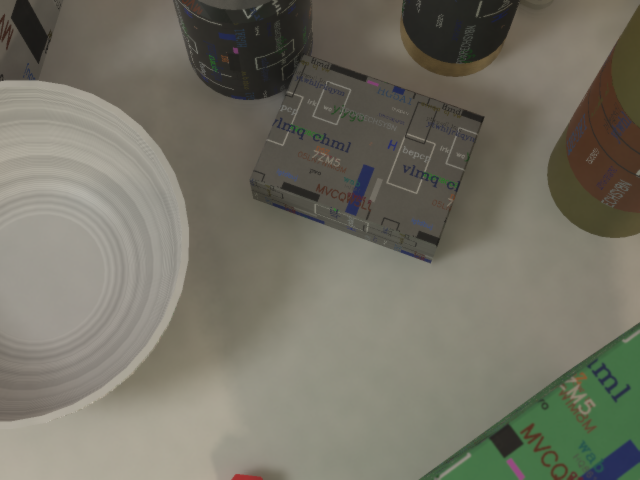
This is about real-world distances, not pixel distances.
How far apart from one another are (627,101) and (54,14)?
284 millimetres

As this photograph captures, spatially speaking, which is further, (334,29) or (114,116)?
(334,29)

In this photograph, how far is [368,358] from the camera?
476mm

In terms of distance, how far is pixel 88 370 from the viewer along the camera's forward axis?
1.506 ft

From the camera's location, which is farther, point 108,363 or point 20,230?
point 20,230

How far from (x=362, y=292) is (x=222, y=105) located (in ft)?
0.38

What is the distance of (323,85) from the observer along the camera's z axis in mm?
481

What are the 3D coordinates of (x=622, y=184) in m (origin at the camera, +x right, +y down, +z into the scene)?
(0.123, -0.023, 0.429)

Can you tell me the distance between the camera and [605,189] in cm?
44.2

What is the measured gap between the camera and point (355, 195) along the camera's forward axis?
46.7 centimetres

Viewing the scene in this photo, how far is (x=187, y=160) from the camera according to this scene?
503 millimetres

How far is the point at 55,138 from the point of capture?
0.48m

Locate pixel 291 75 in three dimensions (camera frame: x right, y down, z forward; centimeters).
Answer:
(-1.3, -7.8, 49.7)

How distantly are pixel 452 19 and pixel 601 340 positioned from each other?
0.16m

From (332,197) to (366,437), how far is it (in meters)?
0.11

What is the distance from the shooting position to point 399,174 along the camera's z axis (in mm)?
470

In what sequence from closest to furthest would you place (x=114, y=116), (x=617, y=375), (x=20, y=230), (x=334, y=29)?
(x=617, y=375) → (x=114, y=116) → (x=20, y=230) → (x=334, y=29)

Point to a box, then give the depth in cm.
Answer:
[365, 157], 47.2 cm
